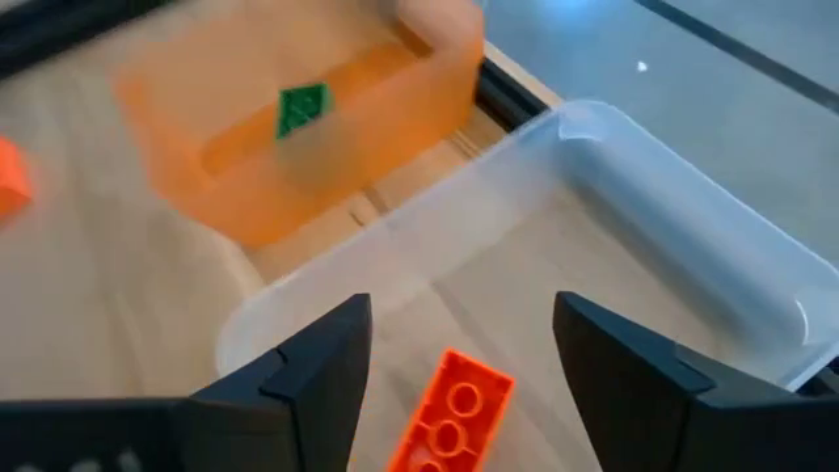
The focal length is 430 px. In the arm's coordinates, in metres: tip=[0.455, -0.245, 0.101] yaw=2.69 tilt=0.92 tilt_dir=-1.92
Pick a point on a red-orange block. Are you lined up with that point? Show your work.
Red-orange block: at (446, 413)
Where the gripper would land, going straight down: (479, 380)
Gap right in the image ≈ -0.014 m
Gap up in the image ≈ -0.012 m
Image right, in the arm's axes = (cos(yaw), sin(yaw)) = (cos(2.69), sin(2.69)) = (-0.900, 0.436)
Image up, in the arm's axes = (-sin(yaw), cos(yaw)) = (-0.436, -0.900)
Move = gap right * image right + gap up * image up = -0.014 * (-0.900, 0.436) + (-0.012) * (-0.436, -0.900) = (0.018, 0.005) m
New position = tip + move = (0.455, -0.245) + (0.018, 0.005) = (0.473, -0.240) m
Distance to move = sqrt(0.018^2 + 0.005^2) = 0.019 m
Lined up (within 0.02 m)? 0.019 < 0.02, so yes
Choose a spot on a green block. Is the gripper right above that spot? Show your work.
Green block: at (302, 108)
Where the gripper would land, going straight down: (479, 380)
Gap right in the image ≈ -0.101 m
Gap up in the image ≈ 0.168 m
Image right, in the arm's axes = (cos(yaw), sin(yaw)) = (cos(2.69), sin(2.69)) = (-0.900, 0.436)
Image up, in the arm's axes = (-sin(yaw), cos(yaw)) = (-0.436, -0.900)
Move = gap right * image right + gap up * image up = -0.101 * (-0.900, 0.436) + 0.168 * (-0.436, -0.900) = (0.018, -0.195) m
New position = tip + move = (0.455, -0.245) + (0.018, -0.195) = (0.473, -0.440) m
Distance to move = sqrt(0.018^2 + (-0.195)^2) = 0.196 m
Lined up (within 0.02 m)? 0.196 >= 0.02, so no
